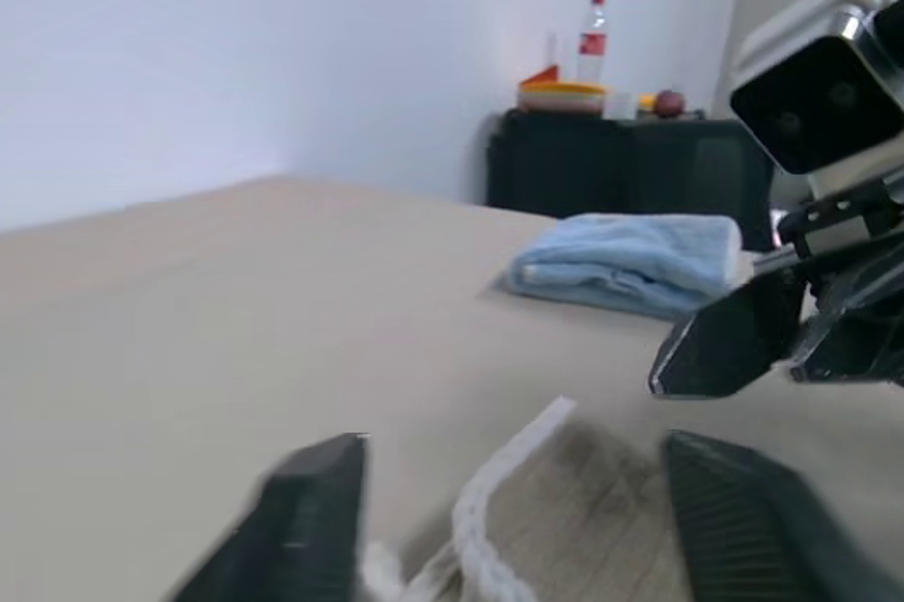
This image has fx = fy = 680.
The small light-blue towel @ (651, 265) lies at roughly 471 millimetres from the camera.
